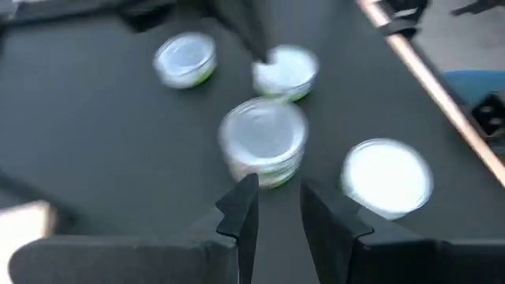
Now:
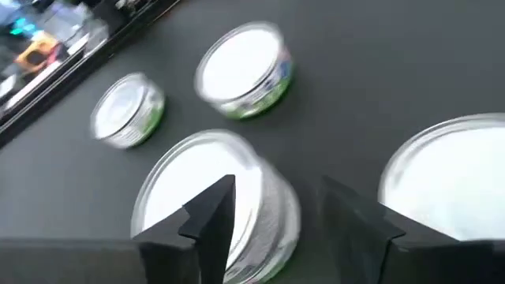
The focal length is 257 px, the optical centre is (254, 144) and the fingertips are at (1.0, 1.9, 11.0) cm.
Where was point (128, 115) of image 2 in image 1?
[193, 64]
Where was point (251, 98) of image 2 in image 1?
[288, 92]
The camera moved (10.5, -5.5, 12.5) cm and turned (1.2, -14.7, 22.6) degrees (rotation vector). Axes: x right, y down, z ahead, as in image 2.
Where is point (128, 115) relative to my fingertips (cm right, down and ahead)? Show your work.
In image 1: (193, 64)
Lens distortion: small
With the camera's turn undone = (193, 64) rotated by (-1.2, 14.7, -22.6) degrees = (235, 88)
Disparity in x = 235 − 128 = 107 px
Pixels from centre = 235 − 254 = -19 px
Depth = (focal length × move right − pixels from centre × move ahead) ÷ disparity = (257 × 10.5 − (-19) × 12.5) ÷ 107 = (2698.5 − (-237.5)) ÷ 107 = 2936 ÷ 107 = 27.4 cm
Right of the camera ≈ -13.6 cm
Down from the camera ≈ -3.2 cm
Offset = (right, down, depth) − fingertips = (-13.6, -3.2, 27.4) − (1.0, 1.9, 11.0) = (-14.6, -5.1, 16.4) cm
Between the fingers? no
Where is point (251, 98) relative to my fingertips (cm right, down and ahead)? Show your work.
In image 1: (288, 92)
Lens distortion: small
With the camera's turn undone = (288, 92) rotated by (-1.2, 14.7, -22.6) degrees = (333, 72)
Disparity in x = 333 − 251 = 82 px
Pixels from centre = 333 − 254 = 79 px
Depth = (focal length × move right − pixels from centre × move ahead) ÷ disparity = (257 × 10.5 − 79 × 12.5) ÷ 82 = (2698.5 − 987.5) ÷ 82 = 1711 ÷ 82 = 20.9 cm
Right of the camera = (x − centre x) × depth ÷ focal length = (251 − 254) × 20.9 ÷ 257 = -0.2 cm
Down from the camera = (y − centre y) × depth ÷ focal length = (98 − 144) × 20.9 ÷ 257 = -3.7 cm
Offset = (right, down, depth) − fingertips = (-0.2, -3.7, 20.9) − (1.0, 1.9, 11.0) = (-1.2, -5.6, 9.9) cm
Between the fingers? no
